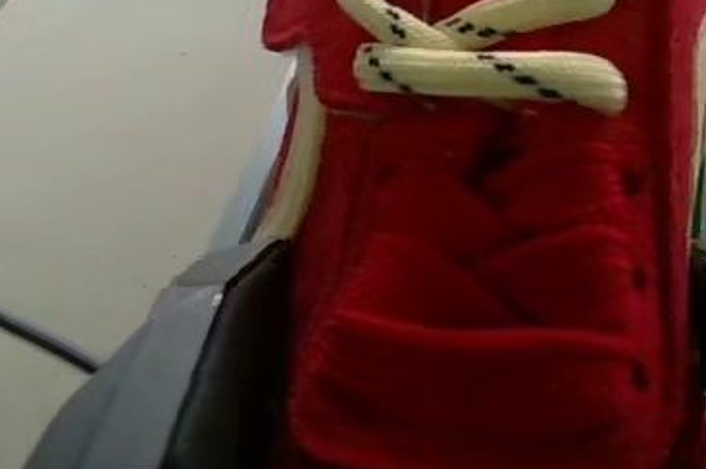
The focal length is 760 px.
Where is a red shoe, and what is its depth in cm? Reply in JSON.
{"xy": [493, 458], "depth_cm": 7.6}
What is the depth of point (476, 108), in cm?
8.8
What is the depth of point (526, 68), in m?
0.085
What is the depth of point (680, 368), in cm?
8.2
